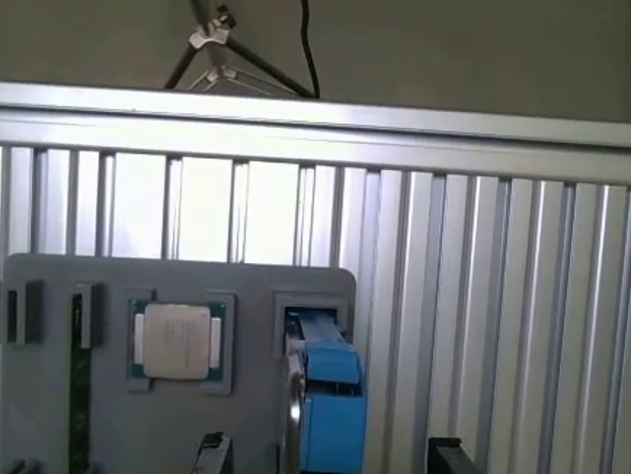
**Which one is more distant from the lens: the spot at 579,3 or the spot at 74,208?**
The spot at 579,3.

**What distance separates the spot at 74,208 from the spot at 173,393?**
About 4.9 inches.

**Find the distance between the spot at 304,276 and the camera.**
About 13.3 inches.

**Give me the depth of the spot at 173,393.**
About 12.9 inches.

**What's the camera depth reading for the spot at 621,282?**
About 14.3 inches.

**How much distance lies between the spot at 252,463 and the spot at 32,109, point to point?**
About 9.7 inches.

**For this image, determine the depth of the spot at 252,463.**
About 13.0 inches.

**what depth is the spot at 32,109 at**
About 13.2 inches.

